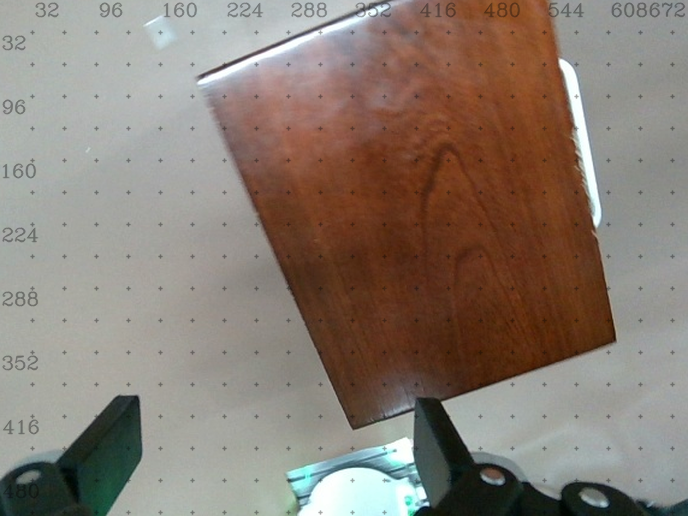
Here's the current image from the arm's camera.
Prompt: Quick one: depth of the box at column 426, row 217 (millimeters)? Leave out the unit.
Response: 377

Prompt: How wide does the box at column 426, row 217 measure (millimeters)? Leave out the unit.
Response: 252

